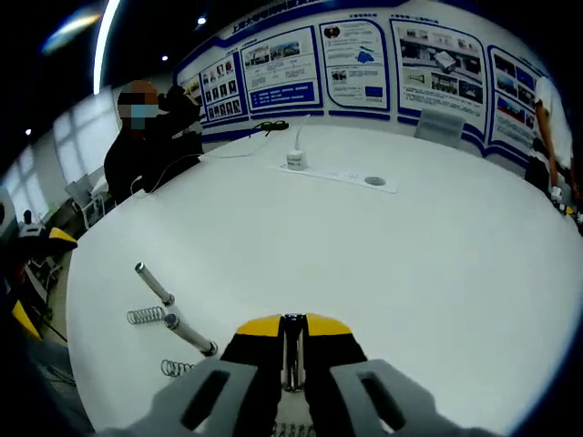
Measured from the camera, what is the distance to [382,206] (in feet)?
0.884

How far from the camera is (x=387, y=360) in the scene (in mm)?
107

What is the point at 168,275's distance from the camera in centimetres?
20.0

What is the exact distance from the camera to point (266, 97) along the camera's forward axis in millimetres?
2162

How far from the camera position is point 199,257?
223 mm

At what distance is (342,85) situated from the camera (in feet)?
5.188

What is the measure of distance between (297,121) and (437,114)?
5.479 ft

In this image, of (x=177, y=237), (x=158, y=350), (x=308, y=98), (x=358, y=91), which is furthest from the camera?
(x=308, y=98)

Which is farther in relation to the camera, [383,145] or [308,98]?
[308,98]

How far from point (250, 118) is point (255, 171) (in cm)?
263.6

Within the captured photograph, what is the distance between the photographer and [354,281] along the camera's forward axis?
0.173 metres

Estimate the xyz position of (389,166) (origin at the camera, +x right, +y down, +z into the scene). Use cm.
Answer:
(22.2, -13.9, 39.6)

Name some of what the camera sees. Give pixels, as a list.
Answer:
- person [137, 137]

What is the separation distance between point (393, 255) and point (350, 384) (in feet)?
0.569

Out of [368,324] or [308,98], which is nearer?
[368,324]

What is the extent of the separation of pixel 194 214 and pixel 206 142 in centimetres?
403.3

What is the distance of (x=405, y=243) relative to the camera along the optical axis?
0.203 m

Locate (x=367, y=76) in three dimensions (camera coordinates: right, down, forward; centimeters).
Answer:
(72.6, -148.1, 138.0)
